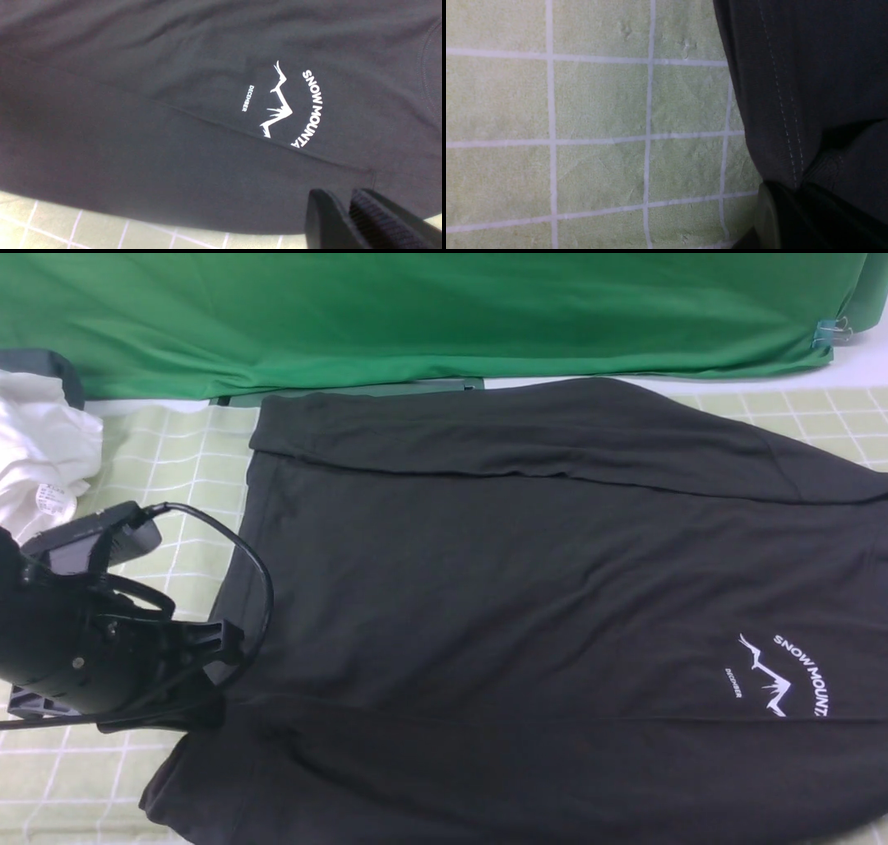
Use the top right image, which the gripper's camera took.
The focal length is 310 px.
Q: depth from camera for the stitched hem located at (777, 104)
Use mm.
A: About 139mm.
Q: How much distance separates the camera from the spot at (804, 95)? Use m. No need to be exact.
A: It's about 0.18m away.
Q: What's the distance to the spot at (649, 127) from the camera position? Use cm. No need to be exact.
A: 17cm.
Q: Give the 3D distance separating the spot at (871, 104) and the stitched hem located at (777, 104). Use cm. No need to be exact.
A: approx 10cm
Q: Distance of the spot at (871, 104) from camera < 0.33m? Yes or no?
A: yes
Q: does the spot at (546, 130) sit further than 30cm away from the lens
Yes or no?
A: no
